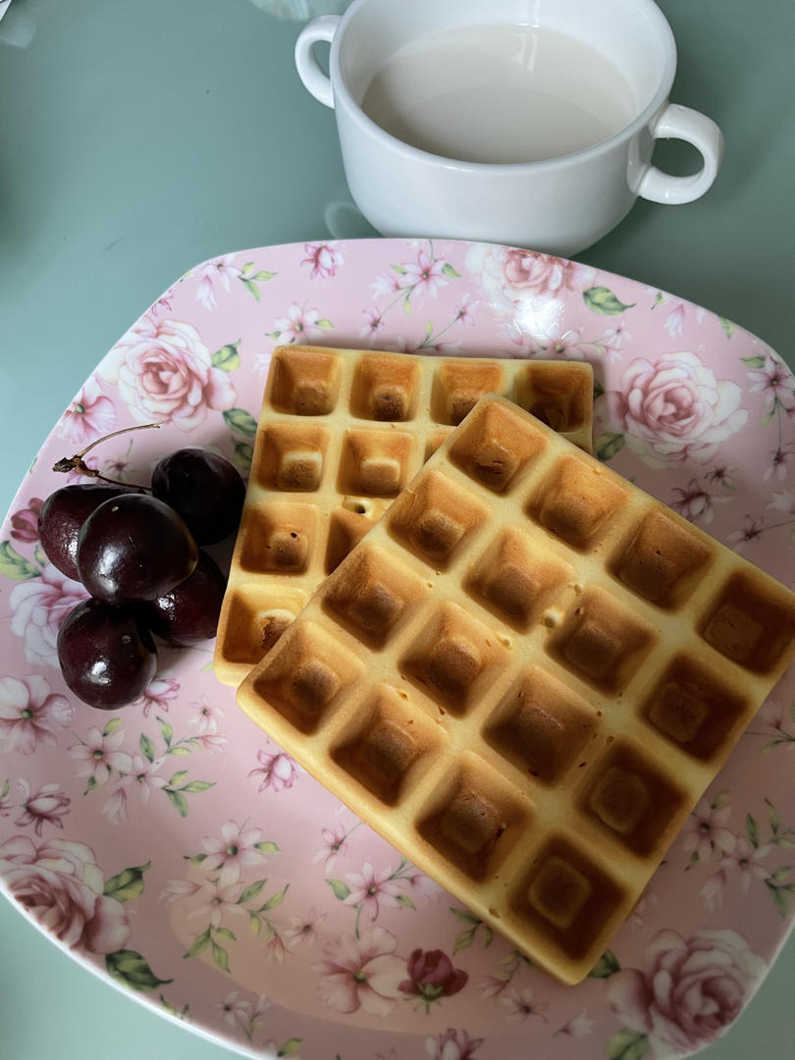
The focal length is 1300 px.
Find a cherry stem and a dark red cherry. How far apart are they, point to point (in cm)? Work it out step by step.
Cherry stem: at (93, 471), depth ≈ 34.4 cm
Dark red cherry: at (133, 549), depth ≈ 31.8 cm
Gap across the image ≈ 2.6 cm
Depth gap = 34.4 − 31.8 = 2.6 cm
Distance = √(gap across the image² + depth gap²) = √(2.6² + 2.6²) = 3.7 cm
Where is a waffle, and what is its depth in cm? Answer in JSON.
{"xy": [354, 466], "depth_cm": 37.2}
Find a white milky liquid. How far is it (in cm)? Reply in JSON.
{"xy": [500, 95], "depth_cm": 38.9}
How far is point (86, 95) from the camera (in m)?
0.469
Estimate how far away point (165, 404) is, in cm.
38.3
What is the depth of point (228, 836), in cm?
33.3
